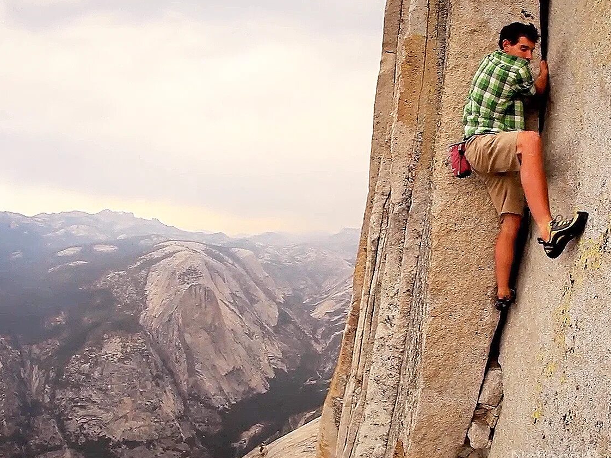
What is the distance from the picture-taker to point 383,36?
22.0 ft

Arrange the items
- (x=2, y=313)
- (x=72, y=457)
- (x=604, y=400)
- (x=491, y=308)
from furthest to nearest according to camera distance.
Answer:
(x=2, y=313) → (x=72, y=457) → (x=491, y=308) → (x=604, y=400)

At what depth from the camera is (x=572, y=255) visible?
11.3 feet

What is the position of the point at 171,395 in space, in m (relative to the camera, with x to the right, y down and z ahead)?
(-10.57, 13.23, 39.90)

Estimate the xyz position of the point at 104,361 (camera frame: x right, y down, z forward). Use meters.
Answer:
(-16.36, 10.84, 41.29)

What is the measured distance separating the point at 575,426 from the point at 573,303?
0.81 m

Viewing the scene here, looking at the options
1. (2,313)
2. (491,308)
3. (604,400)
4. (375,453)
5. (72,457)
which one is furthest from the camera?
(2,313)

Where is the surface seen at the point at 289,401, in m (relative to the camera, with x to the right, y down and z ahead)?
(-1.31, 14.65, 42.06)

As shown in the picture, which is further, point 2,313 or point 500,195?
point 2,313

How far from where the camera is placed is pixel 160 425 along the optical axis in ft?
123

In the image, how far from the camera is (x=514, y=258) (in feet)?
14.6

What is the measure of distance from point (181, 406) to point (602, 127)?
135ft

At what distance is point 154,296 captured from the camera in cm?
4703

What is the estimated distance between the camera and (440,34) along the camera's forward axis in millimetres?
5117

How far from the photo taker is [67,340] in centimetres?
4550

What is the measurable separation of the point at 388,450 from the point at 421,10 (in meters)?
4.66

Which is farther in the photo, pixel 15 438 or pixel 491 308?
pixel 15 438

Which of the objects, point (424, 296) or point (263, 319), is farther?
point (263, 319)

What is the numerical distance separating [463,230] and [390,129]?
211 cm

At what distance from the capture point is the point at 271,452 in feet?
56.6

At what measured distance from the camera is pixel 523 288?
166 inches

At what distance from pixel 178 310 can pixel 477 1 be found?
1702 inches

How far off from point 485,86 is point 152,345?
42635 mm
